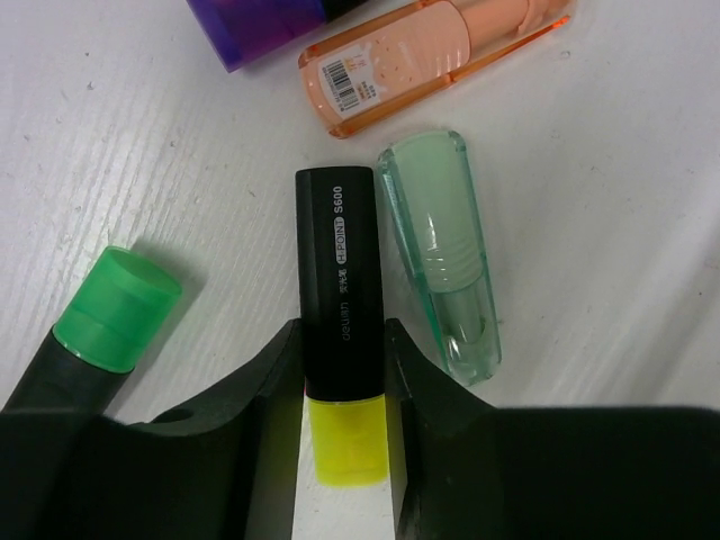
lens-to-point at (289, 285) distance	149mm
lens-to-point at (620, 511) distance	29mm
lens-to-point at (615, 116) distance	143mm
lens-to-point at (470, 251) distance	142mm
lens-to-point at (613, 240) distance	152mm
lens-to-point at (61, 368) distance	133mm
